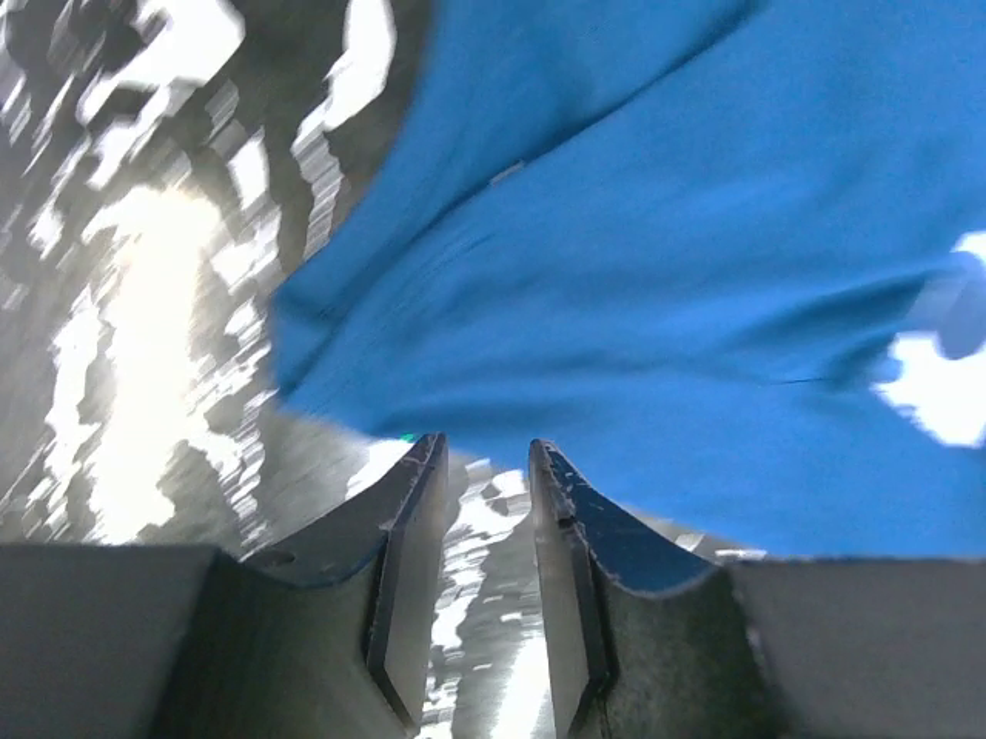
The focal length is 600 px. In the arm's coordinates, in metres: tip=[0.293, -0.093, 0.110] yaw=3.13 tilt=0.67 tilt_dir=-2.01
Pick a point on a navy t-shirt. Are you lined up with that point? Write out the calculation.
Navy t-shirt: pixel (694, 308)
Spot straight below the gripper: (416, 364)
Gap right in the picture ≈ 0.121 m
Gap up in the picture ≈ 0.018 m
Picture right, in the arm's axes = (cos(yaw), sin(yaw)) = (cos(3.13), sin(3.13)) = (-1.000, 0.012)
Picture up, in the arm's axes = (-sin(yaw), cos(yaw)) = (-0.012, -1.000)
Move = gap right * picture right + gap up * picture up = 0.121 * (-1.000, 0.012) + 0.018 * (-0.012, -1.000) = (-0.121, -0.017) m
New position = tip + move = (0.293, -0.093) + (-0.121, -0.017) = (0.172, -0.110) m
Distance to move = sqrt((-0.121)^2 + (-0.017)^2) = 0.122 m
Lined up (within 0.02 m)? 0.122 >= 0.02, so no
